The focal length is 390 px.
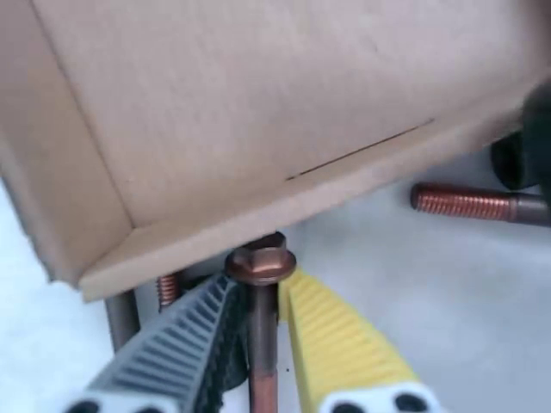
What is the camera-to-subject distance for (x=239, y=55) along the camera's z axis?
0.125 meters

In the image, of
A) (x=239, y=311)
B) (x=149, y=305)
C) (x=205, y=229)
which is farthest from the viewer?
(x=149, y=305)

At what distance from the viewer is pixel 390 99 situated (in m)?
0.126

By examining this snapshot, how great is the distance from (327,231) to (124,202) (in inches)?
2.80

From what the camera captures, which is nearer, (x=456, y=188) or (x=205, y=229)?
(x=205, y=229)

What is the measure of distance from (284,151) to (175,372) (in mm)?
76

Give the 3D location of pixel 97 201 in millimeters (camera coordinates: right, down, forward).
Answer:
(-54, -2, 119)

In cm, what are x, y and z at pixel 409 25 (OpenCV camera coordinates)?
(4.2, -5.7, 12.2)

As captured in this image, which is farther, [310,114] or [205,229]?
[310,114]

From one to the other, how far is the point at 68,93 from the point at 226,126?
0.052m

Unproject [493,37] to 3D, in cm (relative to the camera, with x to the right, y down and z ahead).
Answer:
(6.8, -5.3, 12.2)

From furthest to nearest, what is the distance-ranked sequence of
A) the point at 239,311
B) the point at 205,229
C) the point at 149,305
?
the point at 149,305, the point at 239,311, the point at 205,229

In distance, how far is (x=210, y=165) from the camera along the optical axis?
0.132 metres

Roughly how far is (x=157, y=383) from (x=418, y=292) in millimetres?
93

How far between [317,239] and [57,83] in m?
0.097

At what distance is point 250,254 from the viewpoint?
0.111 metres

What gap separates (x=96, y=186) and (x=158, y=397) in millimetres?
71

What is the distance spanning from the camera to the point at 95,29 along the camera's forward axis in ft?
0.415

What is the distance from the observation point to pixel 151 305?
0.143m

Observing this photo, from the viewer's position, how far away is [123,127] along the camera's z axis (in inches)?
5.19

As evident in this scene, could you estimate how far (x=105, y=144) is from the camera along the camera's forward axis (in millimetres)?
133

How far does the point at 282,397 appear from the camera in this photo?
0.472 ft
